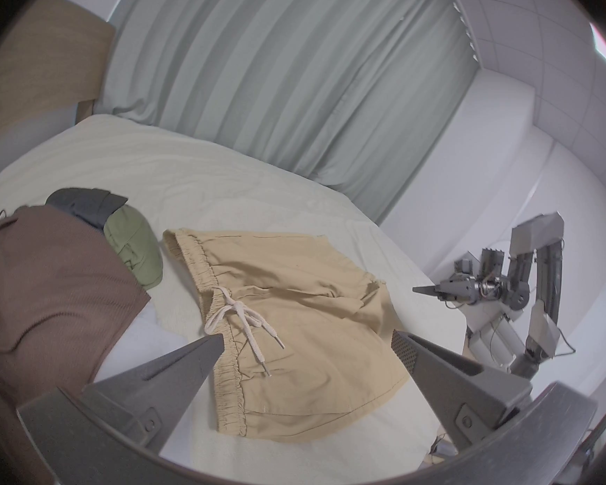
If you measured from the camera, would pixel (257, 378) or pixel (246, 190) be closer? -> pixel (257, 378)
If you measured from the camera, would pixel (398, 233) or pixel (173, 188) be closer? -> pixel (173, 188)
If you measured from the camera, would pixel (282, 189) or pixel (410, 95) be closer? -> pixel (282, 189)
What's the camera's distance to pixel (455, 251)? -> ~70.9 inches
